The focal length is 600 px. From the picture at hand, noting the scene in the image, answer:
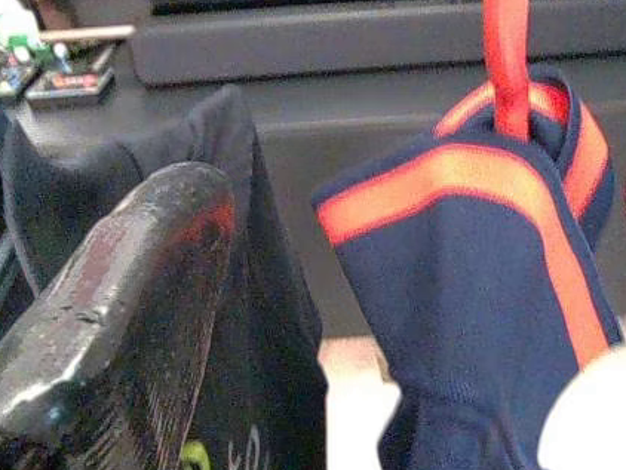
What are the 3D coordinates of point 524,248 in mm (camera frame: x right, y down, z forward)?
(52, 3, 144)

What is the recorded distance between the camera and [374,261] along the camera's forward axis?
154mm

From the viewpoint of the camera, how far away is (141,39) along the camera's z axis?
32.10 inches

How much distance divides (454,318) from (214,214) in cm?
6.7

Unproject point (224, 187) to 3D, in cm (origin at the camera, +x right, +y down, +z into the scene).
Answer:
(-1.4, -0.8, 9.5)

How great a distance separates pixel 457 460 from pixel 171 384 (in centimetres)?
8.4

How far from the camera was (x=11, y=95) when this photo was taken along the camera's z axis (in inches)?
34.74

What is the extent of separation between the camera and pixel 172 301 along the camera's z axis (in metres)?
0.070

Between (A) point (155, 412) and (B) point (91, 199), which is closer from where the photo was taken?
(A) point (155, 412)

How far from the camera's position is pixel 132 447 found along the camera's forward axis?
6.4 centimetres

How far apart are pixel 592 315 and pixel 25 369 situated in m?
0.142

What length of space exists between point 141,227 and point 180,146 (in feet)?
0.489

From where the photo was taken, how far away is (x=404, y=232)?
152mm

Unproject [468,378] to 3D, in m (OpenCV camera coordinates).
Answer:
(0.034, 0.031, 0.131)

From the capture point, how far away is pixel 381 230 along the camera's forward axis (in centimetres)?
15.7

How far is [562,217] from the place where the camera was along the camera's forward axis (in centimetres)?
15.3

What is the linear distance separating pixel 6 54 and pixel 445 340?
1.032 m

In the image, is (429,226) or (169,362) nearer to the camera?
(169,362)

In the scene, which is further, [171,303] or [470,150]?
[470,150]

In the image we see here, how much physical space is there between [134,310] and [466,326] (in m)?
0.087

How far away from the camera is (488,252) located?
0.451ft
